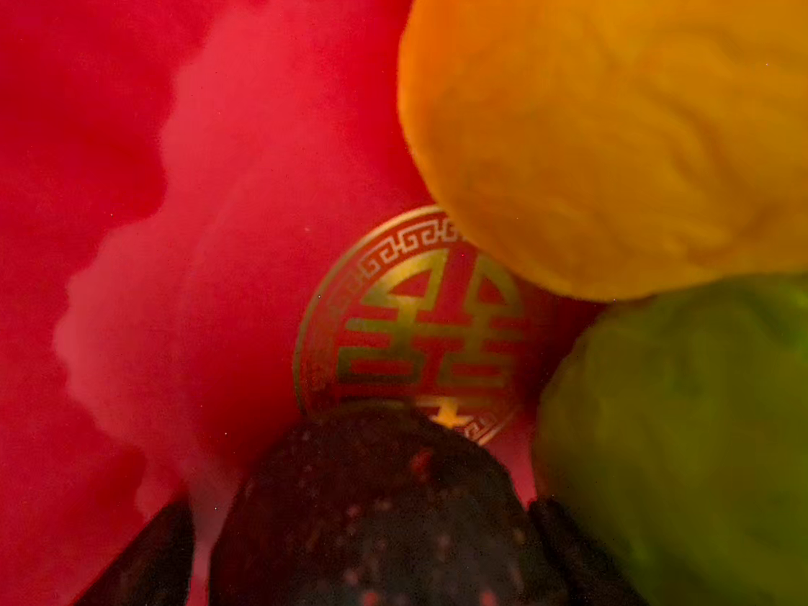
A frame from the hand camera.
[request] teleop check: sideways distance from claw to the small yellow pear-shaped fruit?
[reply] Right 3.0 cm.
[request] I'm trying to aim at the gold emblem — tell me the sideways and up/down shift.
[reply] Right 1.4 cm / up 3.0 cm.
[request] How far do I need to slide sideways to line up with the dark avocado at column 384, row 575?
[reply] Right 0.4 cm.
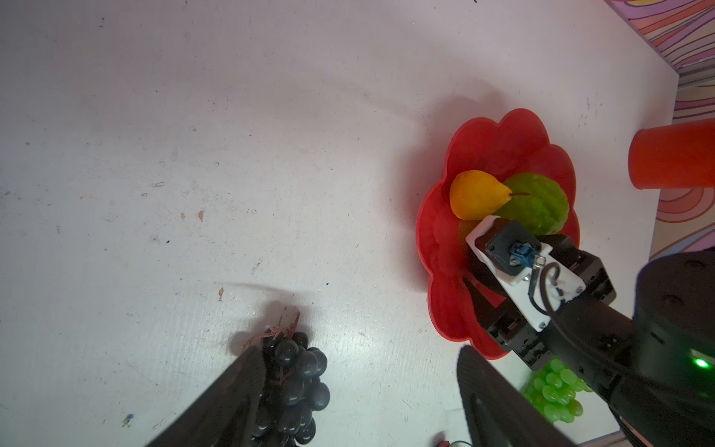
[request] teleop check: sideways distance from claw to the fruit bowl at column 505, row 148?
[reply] Right 17.7 cm.
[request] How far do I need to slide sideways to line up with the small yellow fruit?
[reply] Right 12.5 cm.
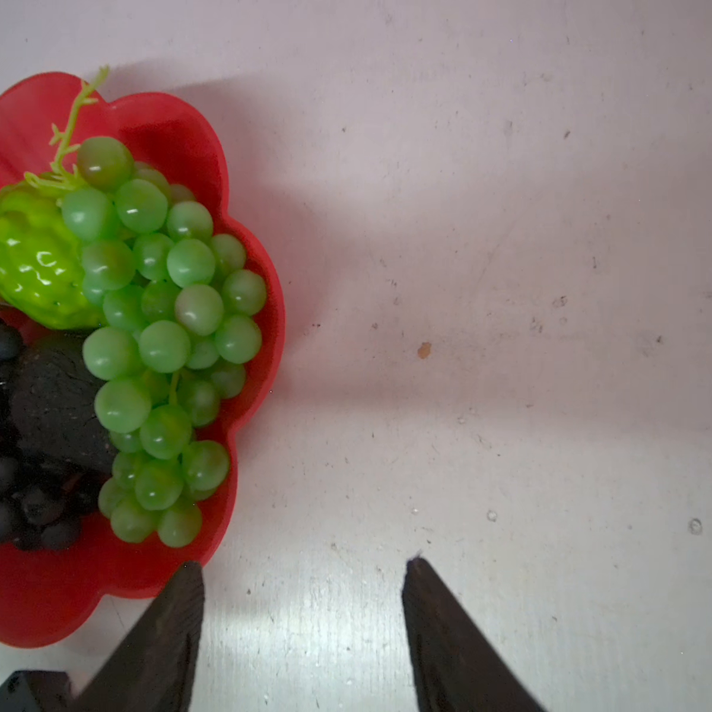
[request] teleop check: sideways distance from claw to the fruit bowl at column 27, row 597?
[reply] Left 12.9 cm.
